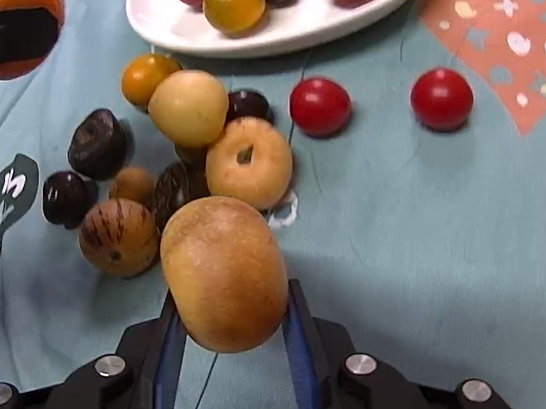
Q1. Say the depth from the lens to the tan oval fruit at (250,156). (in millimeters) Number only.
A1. 185

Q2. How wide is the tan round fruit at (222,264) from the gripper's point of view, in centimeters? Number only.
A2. 3

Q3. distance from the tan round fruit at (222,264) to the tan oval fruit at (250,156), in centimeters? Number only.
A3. 10

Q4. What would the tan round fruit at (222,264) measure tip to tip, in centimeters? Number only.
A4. 4

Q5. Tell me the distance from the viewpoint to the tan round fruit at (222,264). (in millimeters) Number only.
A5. 95

